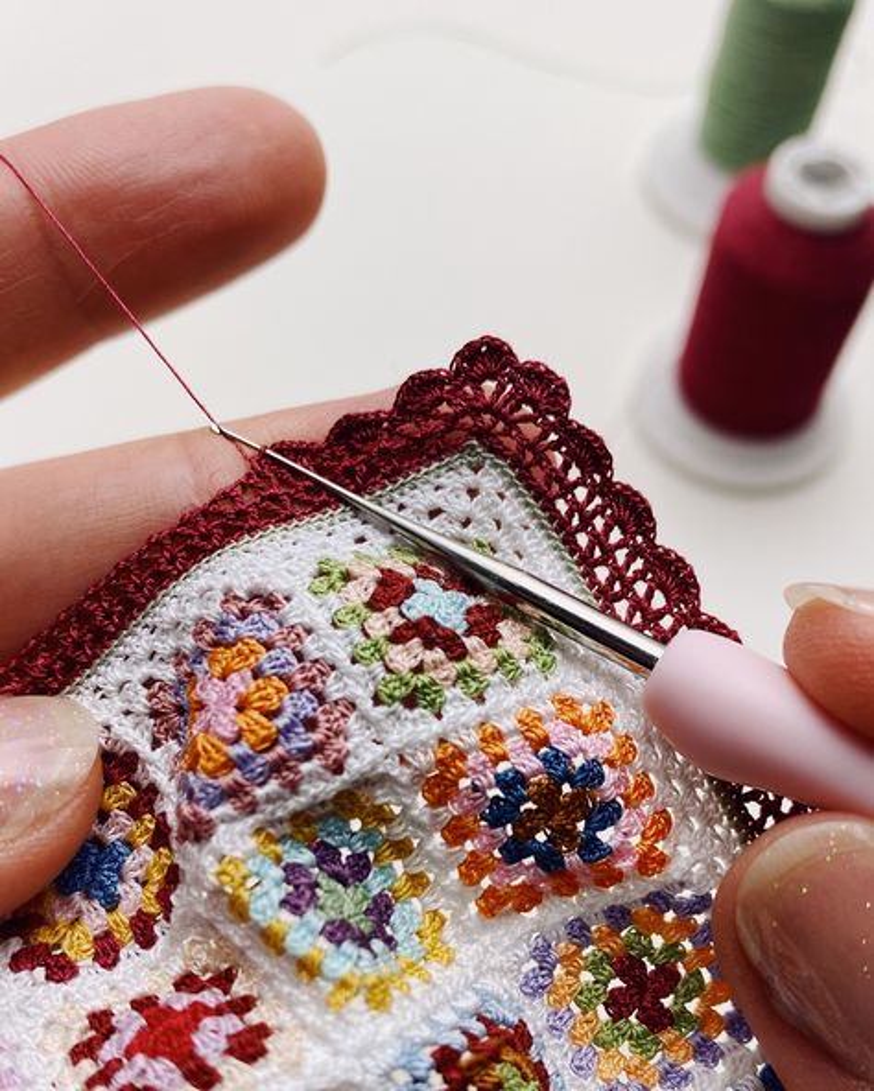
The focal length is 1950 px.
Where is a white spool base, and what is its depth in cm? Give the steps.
Pixel: (725, 448)
Edge pixels: (635, 408), (828, 461)
Size in pixels = √((828 - 635)² + (461 - 408)²) = 200 px
Real size ≈ 2.3 cm
Distance from the camera = focal length × real size / size in pixels = 1950 × 2.3 / 200 = 22.4 cm
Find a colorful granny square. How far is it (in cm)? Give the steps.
Pixel: (546, 806)
Edge pixels: (430, 806), (664, 809)
Size in pixels = √((664 - 430)² + (809 - 806)²) = 234 px
Real size ≈ 1.8 cm
Distance from the camera = focal length × real size / size in pixels = 1950 × 1.8 / 234 = 15.0 cm
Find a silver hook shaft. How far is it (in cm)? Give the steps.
Pixel: (493, 575)
Edge pixels: (216, 424), (655, 664)
Size in pixels = √((655 - 216)² + (664 - 424)²) = 500 px
Real size ≈ 3.9 cm
Distance from the camera = focal length × real size / size in pixels = 1950 × 3.9 / 500 = 15.2 cm
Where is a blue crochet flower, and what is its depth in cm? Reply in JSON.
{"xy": [437, 605], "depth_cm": 15.1}
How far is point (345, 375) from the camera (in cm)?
23.0
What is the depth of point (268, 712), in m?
0.144
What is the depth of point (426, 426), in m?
0.158
